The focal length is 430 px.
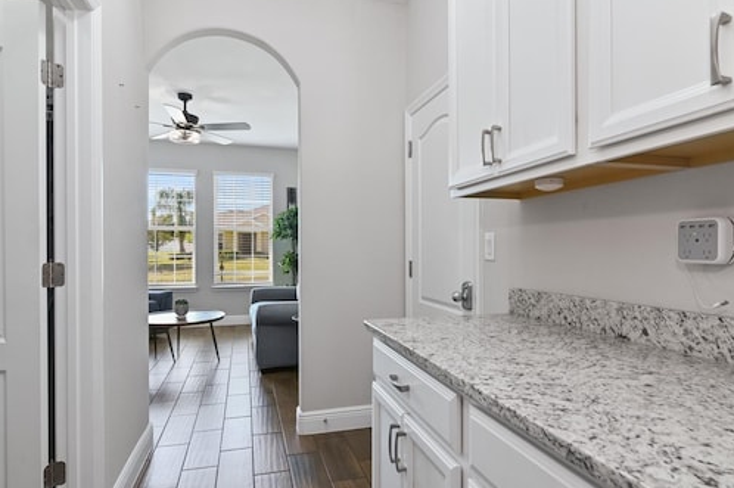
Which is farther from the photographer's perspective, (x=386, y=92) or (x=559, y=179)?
(x=386, y=92)

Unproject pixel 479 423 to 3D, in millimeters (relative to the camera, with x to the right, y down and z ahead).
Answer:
(231, 368, 873)

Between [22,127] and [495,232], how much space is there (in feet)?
6.09

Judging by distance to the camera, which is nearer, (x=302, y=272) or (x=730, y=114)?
(x=730, y=114)

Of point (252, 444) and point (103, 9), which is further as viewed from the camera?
point (252, 444)

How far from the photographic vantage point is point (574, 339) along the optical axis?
1263 millimetres

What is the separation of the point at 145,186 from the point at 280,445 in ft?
5.59

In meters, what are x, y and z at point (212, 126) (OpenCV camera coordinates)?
(-1.70, -1.29, 4.87)

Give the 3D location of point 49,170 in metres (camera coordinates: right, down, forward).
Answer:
(-1.17, -0.27, 1.62)

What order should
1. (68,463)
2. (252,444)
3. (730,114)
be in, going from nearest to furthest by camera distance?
(730,114), (68,463), (252,444)

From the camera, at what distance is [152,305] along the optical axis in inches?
228

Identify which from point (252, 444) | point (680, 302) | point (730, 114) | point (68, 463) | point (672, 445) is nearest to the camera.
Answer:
point (672, 445)

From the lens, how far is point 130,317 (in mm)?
2167

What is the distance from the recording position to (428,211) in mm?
2626

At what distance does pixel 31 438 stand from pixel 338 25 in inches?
105

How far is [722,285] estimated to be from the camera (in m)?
1.02

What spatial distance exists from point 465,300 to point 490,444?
132cm

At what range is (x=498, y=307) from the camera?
6.22 feet

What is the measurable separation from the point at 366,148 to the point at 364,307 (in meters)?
1.05

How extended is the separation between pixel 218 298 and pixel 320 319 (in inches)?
189

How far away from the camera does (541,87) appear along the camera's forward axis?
3.92 feet

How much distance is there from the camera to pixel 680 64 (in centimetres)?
85

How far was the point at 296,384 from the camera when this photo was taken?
3783mm
